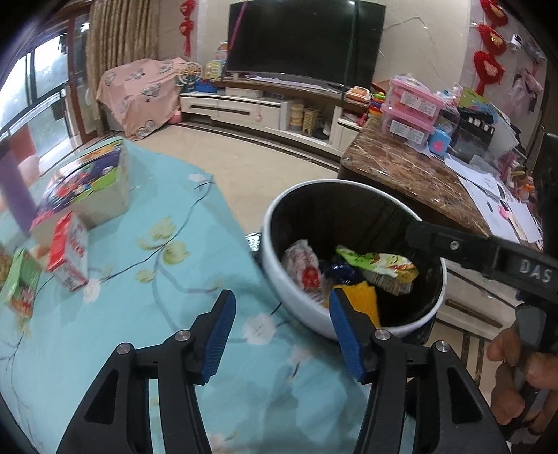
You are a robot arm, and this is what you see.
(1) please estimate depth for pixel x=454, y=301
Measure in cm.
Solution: About 52.3 centimetres.
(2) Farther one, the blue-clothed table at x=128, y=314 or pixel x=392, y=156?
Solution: Pixel x=392, y=156, I'd say.
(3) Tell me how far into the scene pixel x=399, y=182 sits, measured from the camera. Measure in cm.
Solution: The depth is 41.6 centimetres.
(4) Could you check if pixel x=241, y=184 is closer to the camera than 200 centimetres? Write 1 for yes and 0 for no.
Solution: 1
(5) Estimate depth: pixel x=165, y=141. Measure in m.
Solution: Maybe 1.449 metres.
